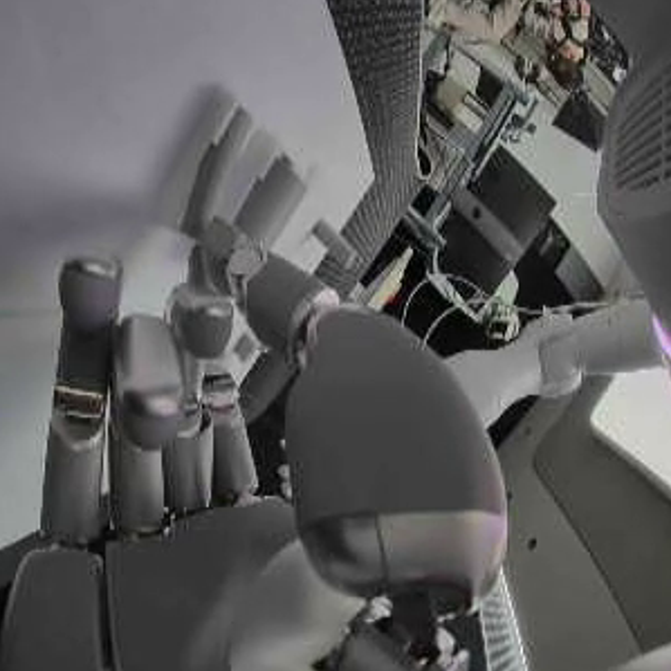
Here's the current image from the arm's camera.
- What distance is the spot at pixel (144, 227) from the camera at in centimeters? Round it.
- I'd estimate 11cm.
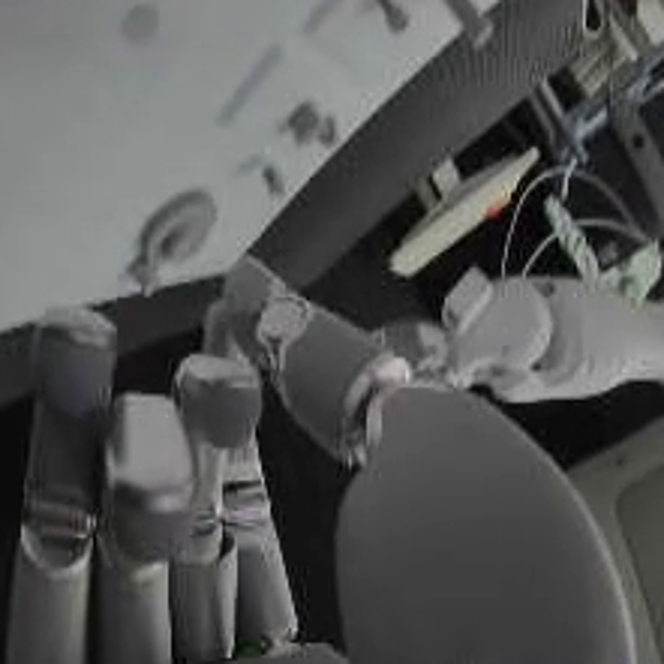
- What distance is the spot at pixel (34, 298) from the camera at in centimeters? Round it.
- I'd estimate 22cm.
